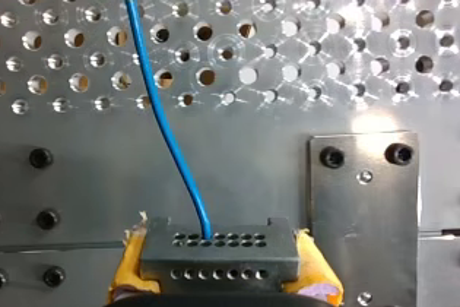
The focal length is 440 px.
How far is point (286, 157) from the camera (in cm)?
21.2
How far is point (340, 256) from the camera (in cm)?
21.5
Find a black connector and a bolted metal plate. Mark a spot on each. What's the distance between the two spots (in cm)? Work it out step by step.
Black connector: pixel (218, 253), depth ≈ 11.5 cm
Bolted metal plate: pixel (362, 225), depth ≈ 21.2 cm
Offset across the image ≈ 7.1 cm
Depth offset = 21.2 - 11.5 = 9.7 cm
Total distance = √(offset across the image² + depth offset²) = √(7.1² + 9.7²) = 12.0 cm
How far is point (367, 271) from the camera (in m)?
0.216
